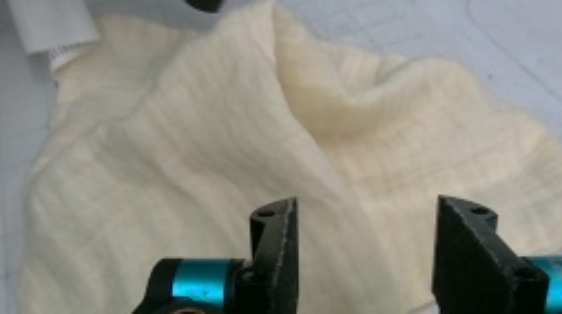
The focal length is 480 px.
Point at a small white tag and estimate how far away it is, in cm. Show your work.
Pixel: (56, 21)
Edges: (20, 35), (85, 7)
Span in pixels = sqrt((85 - 20)^2 + (35 - 7)^2) = 71 px
True span ≈ 3.5 cm
Distance from the camera = focal length * true span / span in pixels = 480 * 3.5 / 71 = 23.7 cm
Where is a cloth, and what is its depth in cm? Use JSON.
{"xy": [215, 175], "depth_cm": 17.8}
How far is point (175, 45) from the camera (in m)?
0.253
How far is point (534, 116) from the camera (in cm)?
21.5
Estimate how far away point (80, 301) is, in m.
0.174
